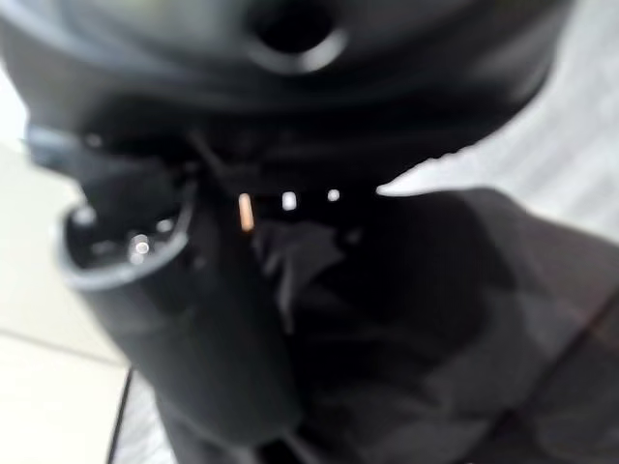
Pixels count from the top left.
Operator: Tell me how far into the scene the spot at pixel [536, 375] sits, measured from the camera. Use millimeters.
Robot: 119
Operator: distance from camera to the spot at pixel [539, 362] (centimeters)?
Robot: 12.1
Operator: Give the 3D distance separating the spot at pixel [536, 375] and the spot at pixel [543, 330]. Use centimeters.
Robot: 1.9
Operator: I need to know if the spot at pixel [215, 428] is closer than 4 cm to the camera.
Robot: no
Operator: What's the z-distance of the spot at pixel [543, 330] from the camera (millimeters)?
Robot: 124
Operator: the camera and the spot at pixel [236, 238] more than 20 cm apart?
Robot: no
